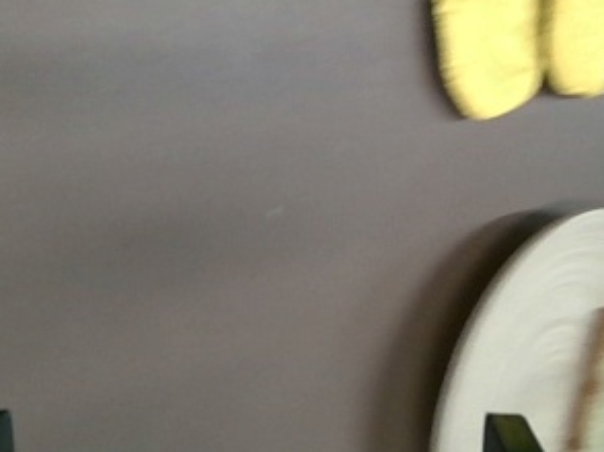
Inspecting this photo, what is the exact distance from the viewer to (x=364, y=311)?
0.504 metres

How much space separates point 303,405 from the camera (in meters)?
0.485

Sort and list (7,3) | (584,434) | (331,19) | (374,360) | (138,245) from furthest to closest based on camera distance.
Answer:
(584,434) > (374,360) > (331,19) > (138,245) > (7,3)

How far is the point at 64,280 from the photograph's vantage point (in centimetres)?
39.1

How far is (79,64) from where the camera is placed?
379 mm

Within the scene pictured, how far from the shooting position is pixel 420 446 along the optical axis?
549 millimetres

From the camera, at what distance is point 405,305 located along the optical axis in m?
0.523

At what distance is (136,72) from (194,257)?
0.337 feet

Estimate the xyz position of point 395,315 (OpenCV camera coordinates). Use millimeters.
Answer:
(60, 57, 519)

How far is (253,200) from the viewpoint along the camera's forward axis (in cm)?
44.6

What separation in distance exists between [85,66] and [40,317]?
0.402 feet

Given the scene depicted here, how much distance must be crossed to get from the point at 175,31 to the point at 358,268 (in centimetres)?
18.5

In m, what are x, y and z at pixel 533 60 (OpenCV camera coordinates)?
(0.157, -0.113, 0.535)

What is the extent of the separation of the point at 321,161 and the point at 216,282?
95 mm

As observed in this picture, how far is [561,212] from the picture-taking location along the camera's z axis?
0.605 metres

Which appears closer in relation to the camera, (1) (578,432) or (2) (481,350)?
(2) (481,350)

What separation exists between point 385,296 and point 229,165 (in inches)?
5.67

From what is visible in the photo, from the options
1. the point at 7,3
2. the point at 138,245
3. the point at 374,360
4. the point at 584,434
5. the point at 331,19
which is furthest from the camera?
the point at 584,434

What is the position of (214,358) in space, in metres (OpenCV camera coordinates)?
(-0.048, 0.072, 0.445)

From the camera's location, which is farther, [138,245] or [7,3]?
[138,245]

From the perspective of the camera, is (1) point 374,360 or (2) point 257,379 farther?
(1) point 374,360

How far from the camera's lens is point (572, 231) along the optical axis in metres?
0.556

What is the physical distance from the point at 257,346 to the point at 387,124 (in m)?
0.157
